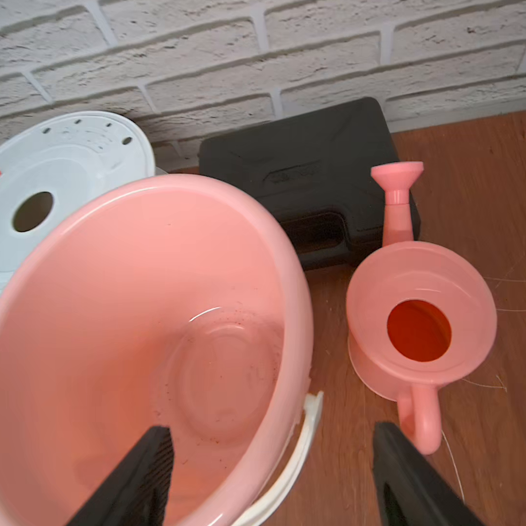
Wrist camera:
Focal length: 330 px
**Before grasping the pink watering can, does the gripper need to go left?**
No

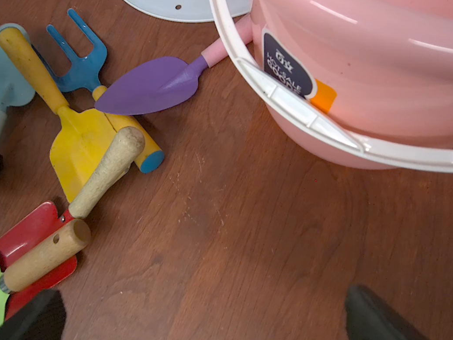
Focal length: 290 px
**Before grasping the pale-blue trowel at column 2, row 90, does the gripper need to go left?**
Yes

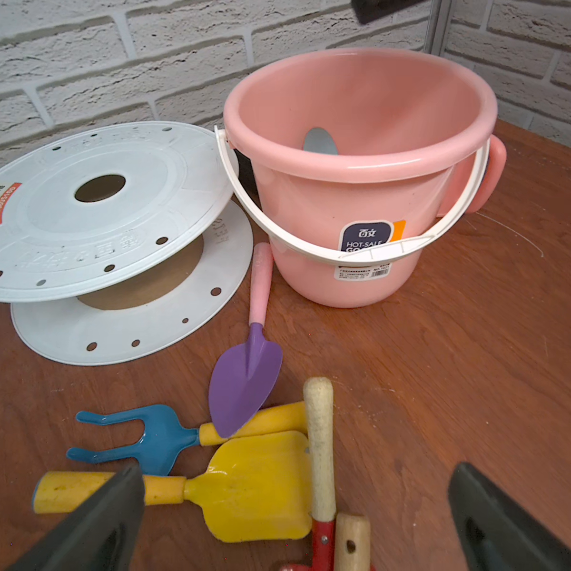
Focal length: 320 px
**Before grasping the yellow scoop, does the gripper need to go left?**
Yes

